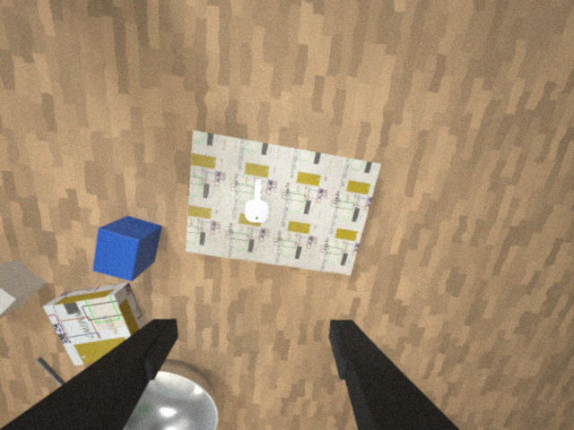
(1) Please estimate how far the bowl at 177,400 lies from the book at 295,198.
Solution: ~37.7 cm
(2) how far away is the book at 295,198 from the camera in this shot
Solution: ~26.3 cm
(3) So how far away from us is the bowl at 177,400 in this picture?
Solution: ~36.2 cm
